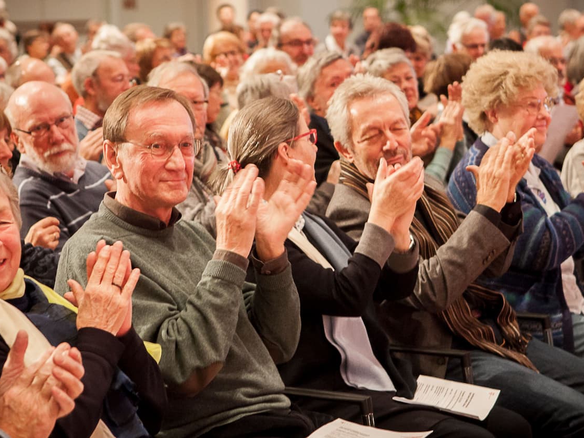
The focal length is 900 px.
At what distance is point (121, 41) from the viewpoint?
6.33 m

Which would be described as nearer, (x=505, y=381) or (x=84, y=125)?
(x=505, y=381)

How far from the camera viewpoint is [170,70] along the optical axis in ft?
12.6

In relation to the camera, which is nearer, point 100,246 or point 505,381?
point 100,246

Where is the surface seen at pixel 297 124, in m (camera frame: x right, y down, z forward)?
(0.01, -0.25, 2.41)

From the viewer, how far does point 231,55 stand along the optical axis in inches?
256

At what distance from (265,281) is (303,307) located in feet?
0.86

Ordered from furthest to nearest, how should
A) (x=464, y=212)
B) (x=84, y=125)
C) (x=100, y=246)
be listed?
(x=84, y=125)
(x=464, y=212)
(x=100, y=246)

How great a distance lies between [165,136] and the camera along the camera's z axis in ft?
6.98

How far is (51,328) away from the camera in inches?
72.5

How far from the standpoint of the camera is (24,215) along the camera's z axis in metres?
3.06

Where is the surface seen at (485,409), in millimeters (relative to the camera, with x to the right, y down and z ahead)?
(514, 504, 2384)

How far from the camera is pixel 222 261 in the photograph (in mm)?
1951

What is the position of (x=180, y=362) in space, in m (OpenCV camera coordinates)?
(-0.24, 0.31, 1.92)

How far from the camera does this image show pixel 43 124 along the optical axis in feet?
10.8

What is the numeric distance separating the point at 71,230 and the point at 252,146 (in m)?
1.01

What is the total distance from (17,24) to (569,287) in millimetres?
12668

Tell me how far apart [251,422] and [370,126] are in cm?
111

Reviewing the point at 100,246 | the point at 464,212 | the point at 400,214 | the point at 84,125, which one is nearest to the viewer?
the point at 100,246

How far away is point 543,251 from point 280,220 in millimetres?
1214

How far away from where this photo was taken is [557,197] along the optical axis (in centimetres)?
338

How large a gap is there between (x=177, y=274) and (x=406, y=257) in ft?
2.30

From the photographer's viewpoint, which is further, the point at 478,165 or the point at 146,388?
the point at 478,165
